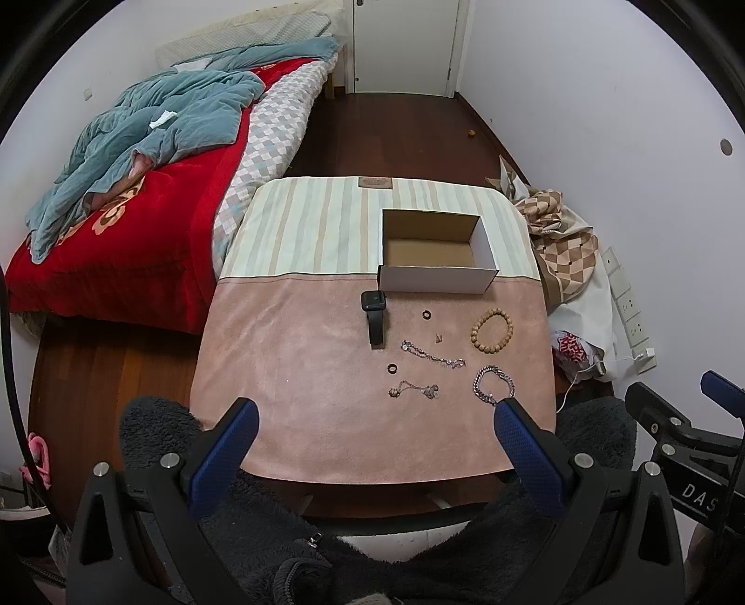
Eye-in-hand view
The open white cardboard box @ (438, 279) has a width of twenty centimetres.
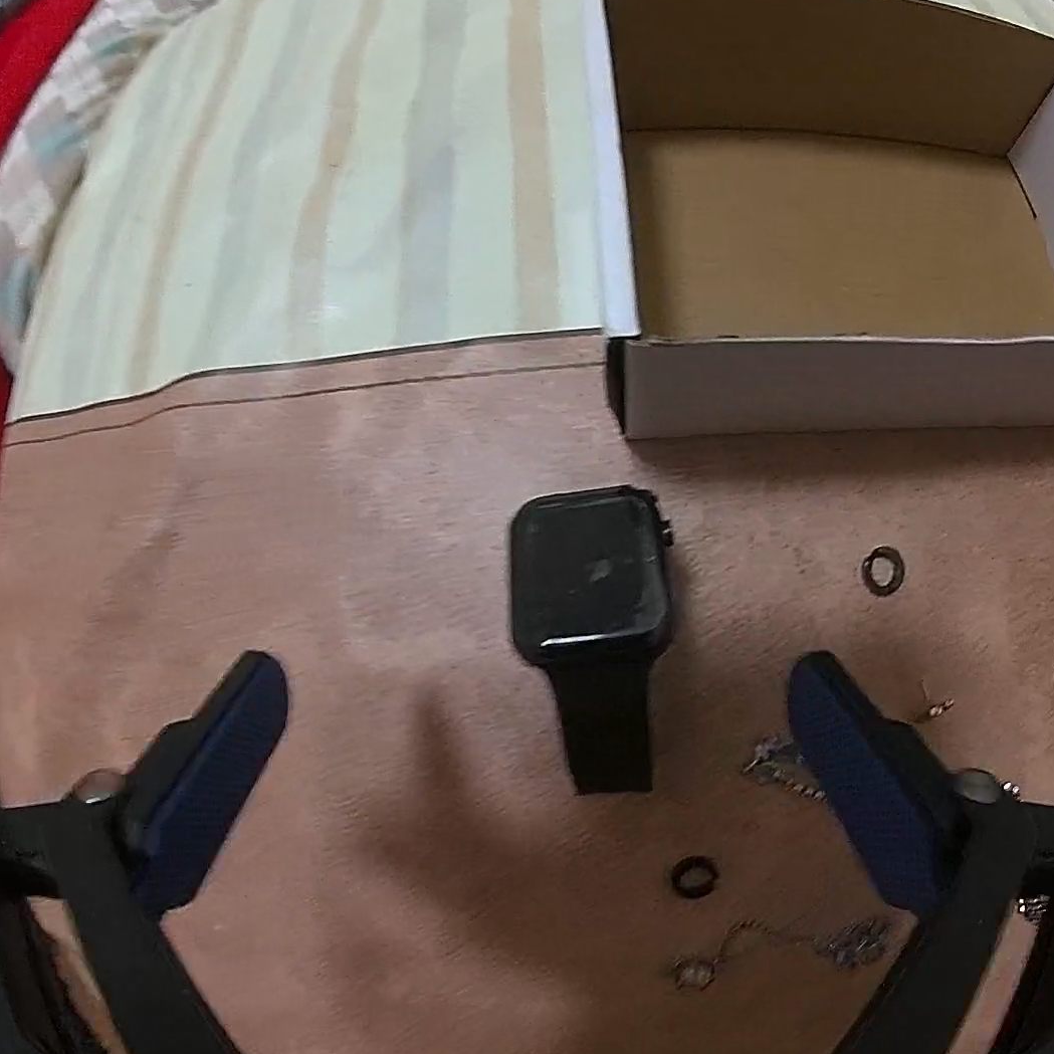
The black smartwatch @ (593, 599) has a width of three centimetres.
